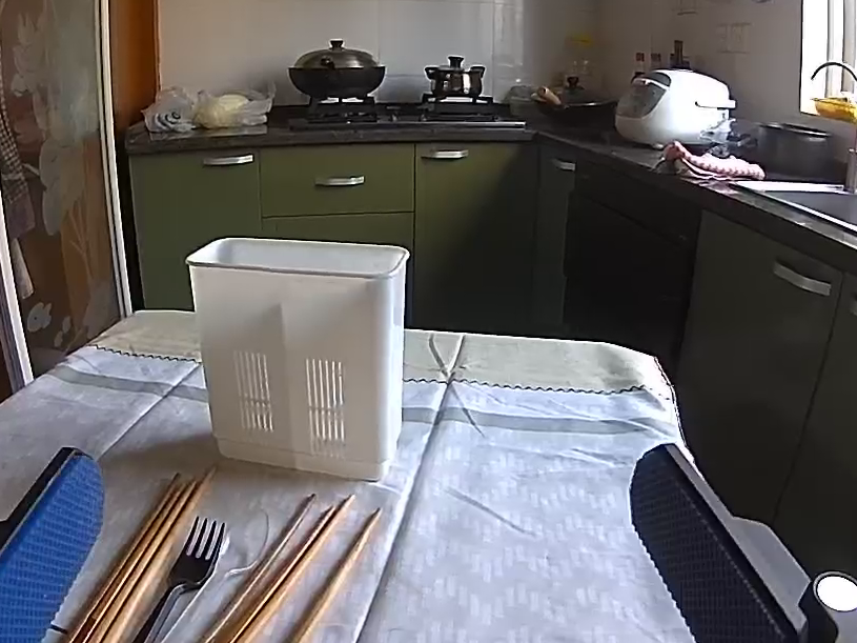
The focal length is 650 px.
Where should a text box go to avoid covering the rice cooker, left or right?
left
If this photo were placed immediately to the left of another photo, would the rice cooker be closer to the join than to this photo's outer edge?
yes
